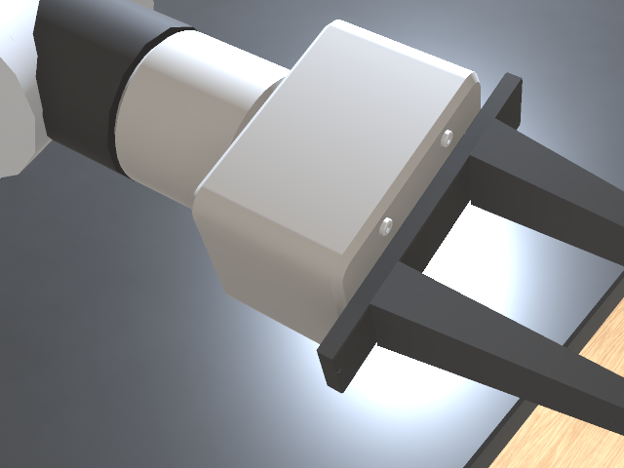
* **point (394,167)-point (277,58) closer to camera:** point (394,167)
* **closer one (point (140,116), point (489,331)):** point (489,331)
* **distance from camera to point (605,407) (mm):** 273
* **more distant: point (456,454) or point (428,108):** point (456,454)
* **measured distance point (428,108) to point (140,116) (mm):** 90
